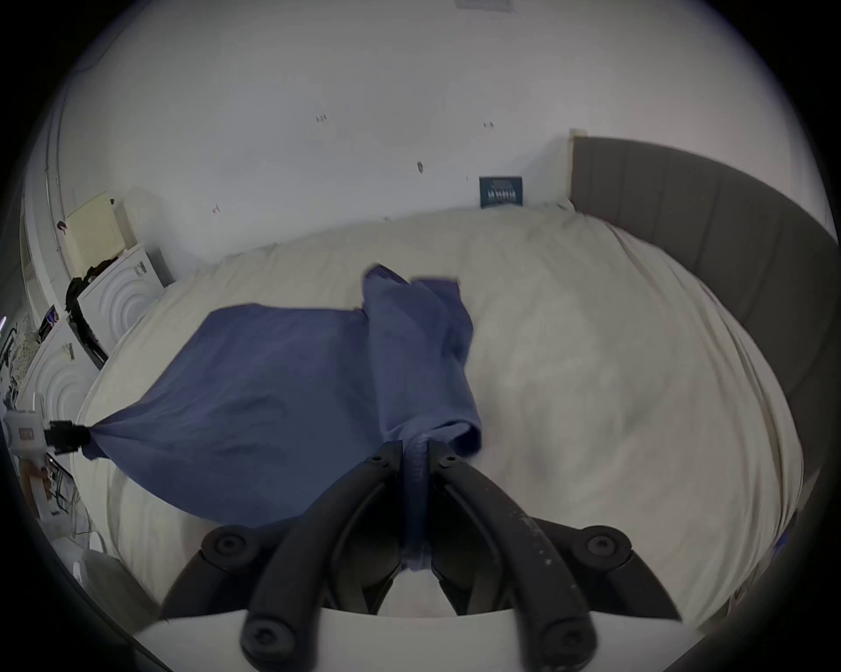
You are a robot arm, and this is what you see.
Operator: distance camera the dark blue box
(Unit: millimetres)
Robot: 853 millimeters
